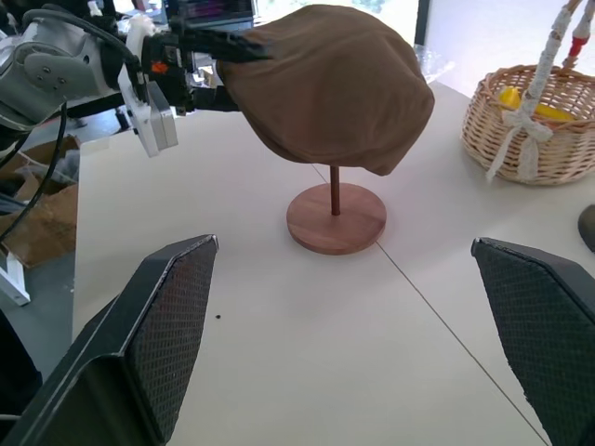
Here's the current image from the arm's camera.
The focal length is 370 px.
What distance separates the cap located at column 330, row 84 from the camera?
approximately 32.9cm
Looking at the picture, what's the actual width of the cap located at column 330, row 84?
approximately 19.4cm
